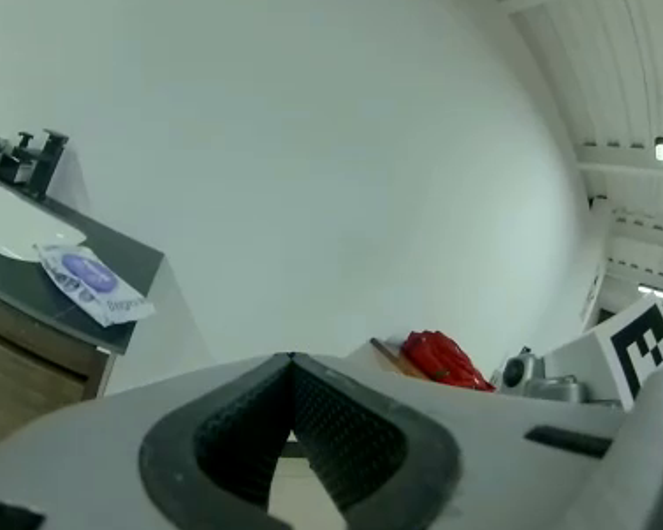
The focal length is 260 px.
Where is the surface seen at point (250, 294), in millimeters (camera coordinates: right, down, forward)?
(-259, 101, 834)

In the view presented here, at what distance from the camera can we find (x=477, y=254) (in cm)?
136.0

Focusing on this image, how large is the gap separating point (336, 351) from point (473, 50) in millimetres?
1548

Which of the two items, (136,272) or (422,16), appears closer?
(136,272)

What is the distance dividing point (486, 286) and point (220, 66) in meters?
1.662

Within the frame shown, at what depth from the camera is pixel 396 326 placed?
1.205m

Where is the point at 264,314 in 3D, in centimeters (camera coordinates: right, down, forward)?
(-22.2, 17.1, 87.8)

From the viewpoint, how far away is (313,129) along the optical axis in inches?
30.24

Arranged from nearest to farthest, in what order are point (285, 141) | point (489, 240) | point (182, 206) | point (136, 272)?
point (136, 272)
point (182, 206)
point (285, 141)
point (489, 240)

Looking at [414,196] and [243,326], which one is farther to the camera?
[414,196]

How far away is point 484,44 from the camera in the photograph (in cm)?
104.0

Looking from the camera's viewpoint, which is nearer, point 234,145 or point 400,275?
point 234,145

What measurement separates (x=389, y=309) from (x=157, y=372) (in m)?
0.925

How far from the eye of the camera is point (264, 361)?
3.95 inches

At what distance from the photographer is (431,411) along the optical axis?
2.69 inches

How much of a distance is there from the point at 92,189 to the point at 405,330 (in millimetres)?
1318

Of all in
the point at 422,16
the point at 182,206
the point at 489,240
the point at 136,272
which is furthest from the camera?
the point at 489,240

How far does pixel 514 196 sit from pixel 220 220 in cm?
159.6

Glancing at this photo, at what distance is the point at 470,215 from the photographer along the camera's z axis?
1248 mm

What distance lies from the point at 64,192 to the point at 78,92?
11.22 inches

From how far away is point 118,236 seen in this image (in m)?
0.564

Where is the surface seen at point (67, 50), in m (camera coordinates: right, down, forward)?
(-0.694, -0.570, 0.353)

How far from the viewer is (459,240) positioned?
1252 mm
